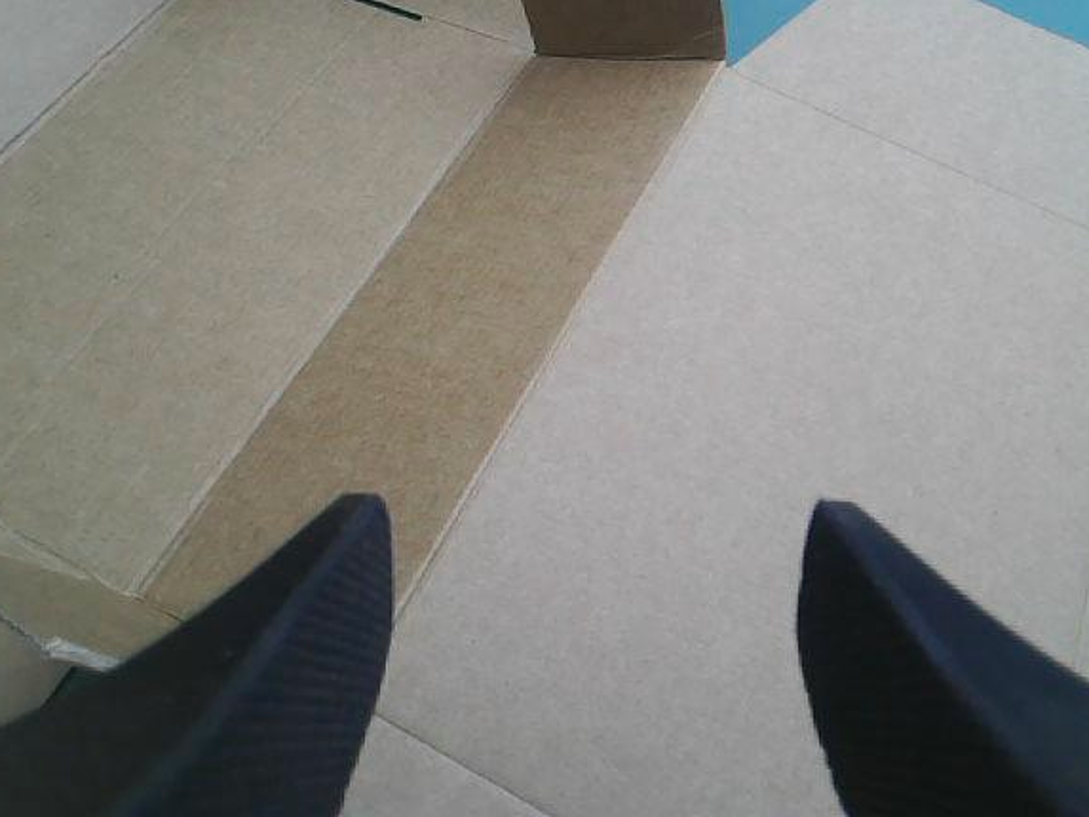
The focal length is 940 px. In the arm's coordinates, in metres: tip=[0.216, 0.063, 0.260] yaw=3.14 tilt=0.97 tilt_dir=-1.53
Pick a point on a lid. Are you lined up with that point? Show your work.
Lid: pixel (854, 322)
Going straight down, the gripper lands at: (618, 783)
Error right in the picture ≈ 0.089 m
Error up in the picture ≈ 0.154 m
Picture right, in the arm's axes = (cos(yaw), sin(yaw)) = (cos(3.14), sin(3.14)) = (-1.000, 0.002)
Picture up, in the arm's axes = (-sin(yaw), cos(yaw)) = (-0.002, -1.000)
Move = error right × picture right + error up × picture up = 0.089 × (-1.000, 0.002) + 0.154 × (-0.002, -1.000) = (-0.089, -0.154) m
Goal = tip + move = (0.216, 0.063) + (-0.089, -0.154) = (0.127, -0.091) m
Distance to move = √((-0.089)² + (-0.154)²) = 0.178 m
Lined up (within 0.02 m)? 0.178 ≥ 0.02, so no
